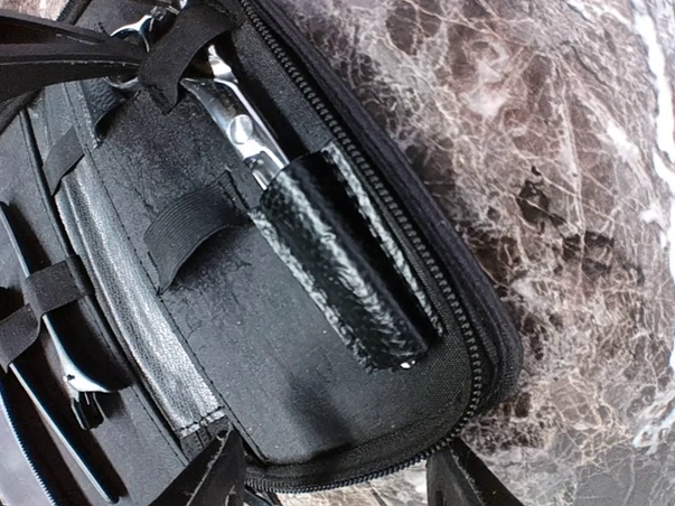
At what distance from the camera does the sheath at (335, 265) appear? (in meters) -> Maybe 0.091 m.
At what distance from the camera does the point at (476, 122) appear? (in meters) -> Maybe 0.085 m.
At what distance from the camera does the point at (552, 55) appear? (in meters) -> Maybe 0.075 m.
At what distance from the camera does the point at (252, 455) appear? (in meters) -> Maybe 0.116 m.
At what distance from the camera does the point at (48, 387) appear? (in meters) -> Maybe 0.130 m.
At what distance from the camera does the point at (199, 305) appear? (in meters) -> Maybe 0.115 m.
